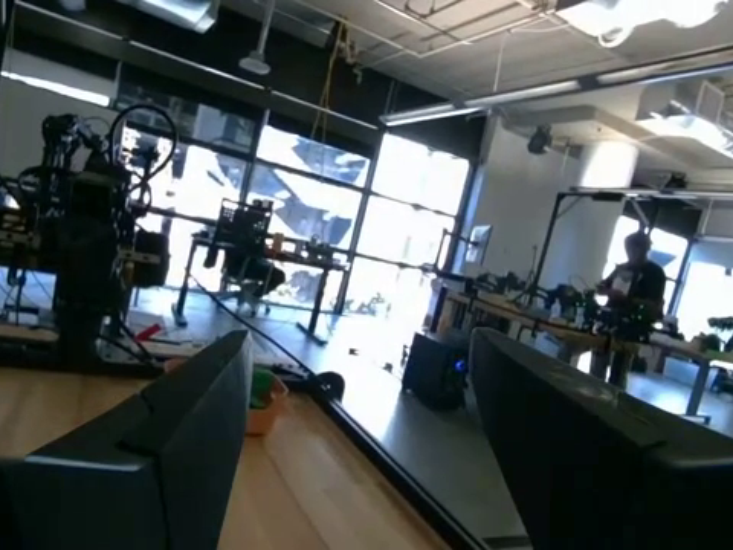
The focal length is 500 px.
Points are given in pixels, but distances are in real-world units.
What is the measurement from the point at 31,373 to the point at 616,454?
0.74 meters

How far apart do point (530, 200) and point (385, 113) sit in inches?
64.82

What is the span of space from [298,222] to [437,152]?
159.6 cm

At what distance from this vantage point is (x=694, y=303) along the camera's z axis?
4861mm

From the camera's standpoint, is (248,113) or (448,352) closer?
(448,352)

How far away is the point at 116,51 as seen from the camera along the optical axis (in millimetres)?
4036

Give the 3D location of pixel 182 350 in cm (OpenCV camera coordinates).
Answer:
(-31.2, 12.8, 82.1)

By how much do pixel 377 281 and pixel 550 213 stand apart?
5.704 feet

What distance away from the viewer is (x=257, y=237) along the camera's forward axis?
4.09 m

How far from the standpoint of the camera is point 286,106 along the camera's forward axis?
4.67 meters

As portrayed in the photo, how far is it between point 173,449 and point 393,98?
17.395 ft

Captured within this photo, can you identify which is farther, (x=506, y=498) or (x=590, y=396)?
(x=506, y=498)

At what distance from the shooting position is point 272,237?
4184mm

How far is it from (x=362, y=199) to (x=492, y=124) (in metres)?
1.44

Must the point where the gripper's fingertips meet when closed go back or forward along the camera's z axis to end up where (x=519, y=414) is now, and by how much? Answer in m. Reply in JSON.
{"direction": "back", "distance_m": 0.021}

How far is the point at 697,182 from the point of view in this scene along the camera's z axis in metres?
5.00

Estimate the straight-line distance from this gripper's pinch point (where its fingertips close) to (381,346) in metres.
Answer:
4.45

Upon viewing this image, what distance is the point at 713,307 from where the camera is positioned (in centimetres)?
477.7

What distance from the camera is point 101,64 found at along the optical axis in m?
3.99

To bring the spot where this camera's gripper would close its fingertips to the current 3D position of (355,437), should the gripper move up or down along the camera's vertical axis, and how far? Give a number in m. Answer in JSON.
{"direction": "down", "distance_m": 0.207}

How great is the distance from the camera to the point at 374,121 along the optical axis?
4.99 m

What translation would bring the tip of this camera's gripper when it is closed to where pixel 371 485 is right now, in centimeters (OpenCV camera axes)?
(0.3, 22.8, 47.6)

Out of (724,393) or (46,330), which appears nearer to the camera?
(46,330)

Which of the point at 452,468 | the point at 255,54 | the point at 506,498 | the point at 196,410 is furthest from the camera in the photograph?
the point at 255,54

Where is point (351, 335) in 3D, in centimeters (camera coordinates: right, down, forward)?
(-14.7, 56.6, 471.9)

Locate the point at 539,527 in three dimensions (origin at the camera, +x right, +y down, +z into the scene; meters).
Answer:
(0.028, 0.041, 0.084)

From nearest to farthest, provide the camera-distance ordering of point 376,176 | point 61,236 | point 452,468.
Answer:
point 61,236 < point 452,468 < point 376,176
